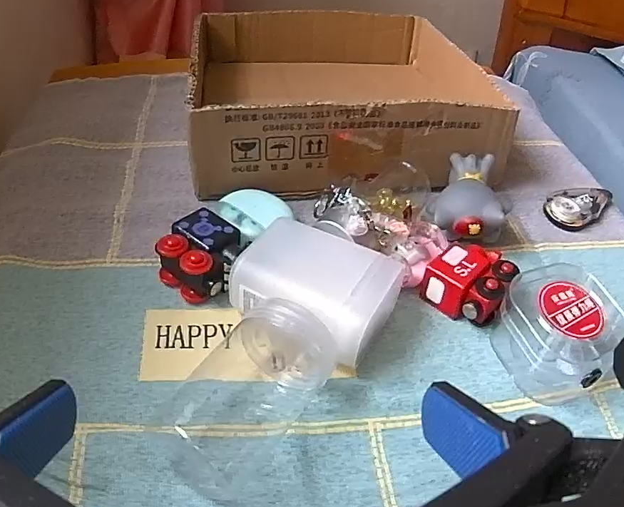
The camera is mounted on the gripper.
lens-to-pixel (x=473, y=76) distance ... 44.9 centimetres
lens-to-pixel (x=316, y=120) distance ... 36.0 centimetres
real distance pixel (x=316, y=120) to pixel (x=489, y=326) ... 17.9 centimetres
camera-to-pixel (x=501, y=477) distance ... 7.6 centimetres
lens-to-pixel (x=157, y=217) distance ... 37.6 centimetres
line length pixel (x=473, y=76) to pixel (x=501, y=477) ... 43.7 centimetres
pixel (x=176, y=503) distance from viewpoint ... 22.4 centimetres
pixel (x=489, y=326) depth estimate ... 32.4 centimetres
